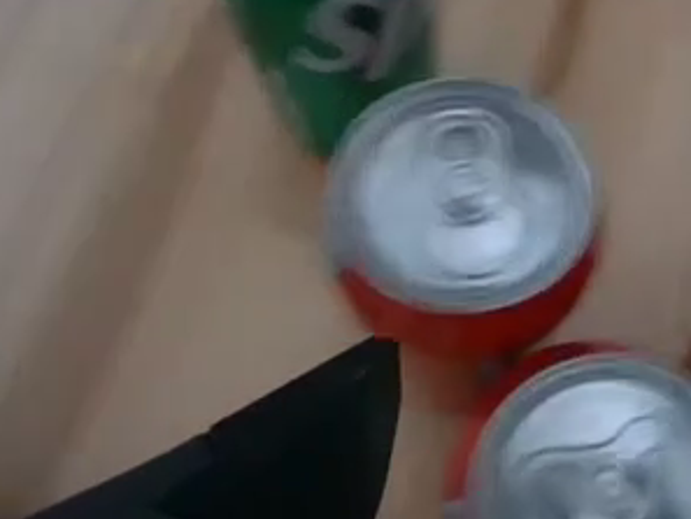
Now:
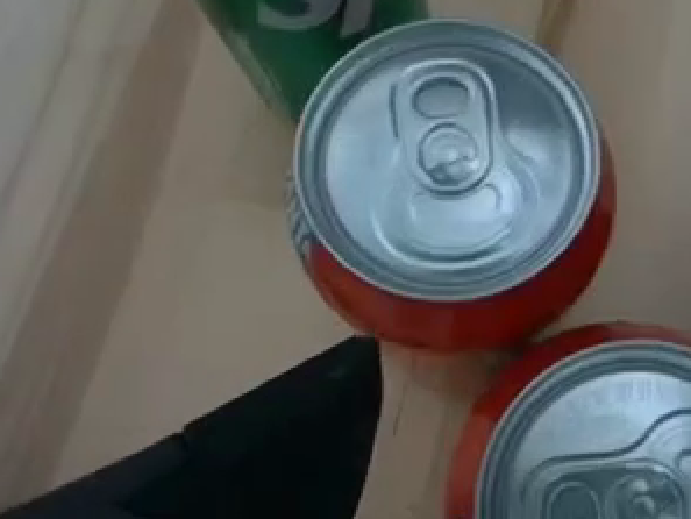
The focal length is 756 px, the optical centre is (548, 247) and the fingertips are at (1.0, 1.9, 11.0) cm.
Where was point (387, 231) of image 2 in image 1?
[408, 252]
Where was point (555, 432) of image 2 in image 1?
[542, 427]
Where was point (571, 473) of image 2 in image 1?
[553, 463]
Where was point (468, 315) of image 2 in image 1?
[473, 326]
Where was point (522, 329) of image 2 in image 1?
[517, 342]
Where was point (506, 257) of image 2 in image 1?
[507, 279]
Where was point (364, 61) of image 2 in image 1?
[397, 107]
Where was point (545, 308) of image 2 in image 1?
[537, 325]
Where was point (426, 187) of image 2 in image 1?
[445, 216]
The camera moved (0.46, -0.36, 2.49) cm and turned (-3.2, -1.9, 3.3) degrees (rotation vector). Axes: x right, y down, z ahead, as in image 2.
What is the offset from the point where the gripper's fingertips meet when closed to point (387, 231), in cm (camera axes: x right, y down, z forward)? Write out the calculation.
Match in image 1: (408, 252)
Lens distortion: small
Without the rotation = (408, 252) rotated by (3.2, 1.9, -3.3) degrees = (433, 217)
Disparity in x = 433 - 387 = 46 px
Pixels from centre = 433 - 548 = -115 px
Depth = (focal length × move right - pixels from centre × move ahead) / disparity = (756 × 0.46 - (-115) × 2.49) / 46 = (347.76 - (-286.35)) / 46 = 634.11 / 46 = 13.8 cm
Right of the camera = (x - centre x) × depth / focal length = (387 - 548) × 13.8 / 756 = -2.9 cm
Down from the camera = (y - centre y) × depth / focal length = (231 - 247) × 13.8 / 756 = -0.3 cm
Offset = (right, down, depth) - fingertips = (-2.9, -0.3, 13.8) - (1.0, 1.9, 11.0) = (-3.9, -2.2, 2.8) cm
Between the fingers? no
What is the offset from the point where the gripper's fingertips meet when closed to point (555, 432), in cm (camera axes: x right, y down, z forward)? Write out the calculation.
Match in image 1: (542, 427)
Lens distortion: small
Without the rotation = (542, 427) rotated by (3.2, 1.9, -3.3) degrees = (576, 382)
Disparity in y = 382 - 432 = -50 px
Pixels from centre = 382 - 247 = 135 px
Depth = (focal length × move down - pixels from centre × move ahead) / disparity = (756 × (-0.36) - 135 × 2.49) / (-50) = (-272.16 - 336.15) / (-50) = -608.31 / (-50) = 12.2 cm
Right of the camera = (x - centre x) × depth / focal length = (555 - 548) × 12.2 / 756 = 0.1 cm
Down from the camera = (y - centre y) × depth / focal length = (432 - 247) × 12.2 / 756 = 3.0 cm
Offset = (right, down, depth) - fingertips = (0.1, 3.0, 12.2) - (1.0, 1.9, 11.0) = (-0.9, 1.1, 1.2) cm
Between the fingers? maybe
